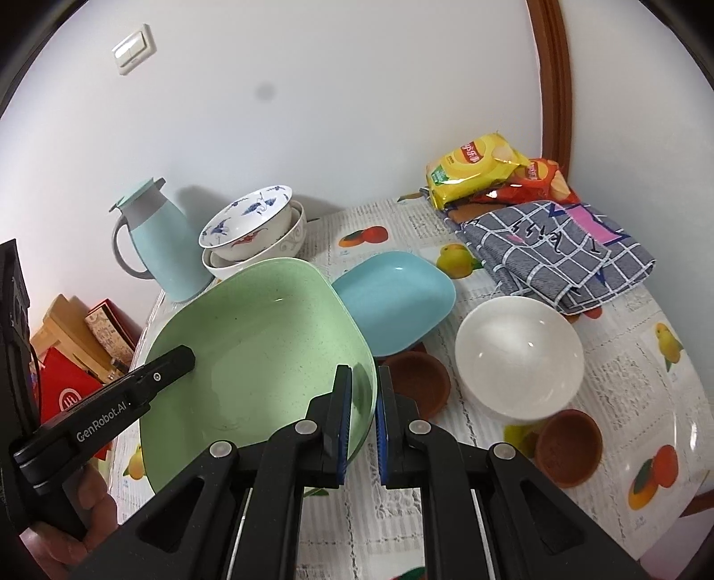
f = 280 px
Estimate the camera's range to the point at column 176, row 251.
40.4 centimeters
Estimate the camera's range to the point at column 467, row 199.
44.1 centimeters
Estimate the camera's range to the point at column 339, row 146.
45.5 centimeters
